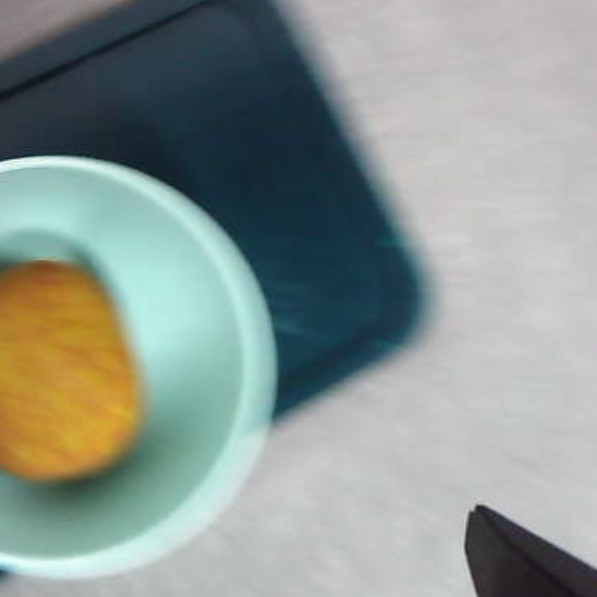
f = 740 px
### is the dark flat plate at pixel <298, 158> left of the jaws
no

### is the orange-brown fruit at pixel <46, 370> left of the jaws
yes

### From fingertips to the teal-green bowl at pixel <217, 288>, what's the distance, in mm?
around 120mm

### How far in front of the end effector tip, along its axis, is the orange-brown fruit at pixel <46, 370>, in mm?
around 105mm

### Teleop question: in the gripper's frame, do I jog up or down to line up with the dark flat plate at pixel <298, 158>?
up

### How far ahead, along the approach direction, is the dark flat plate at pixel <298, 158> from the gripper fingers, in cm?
around 19.2cm

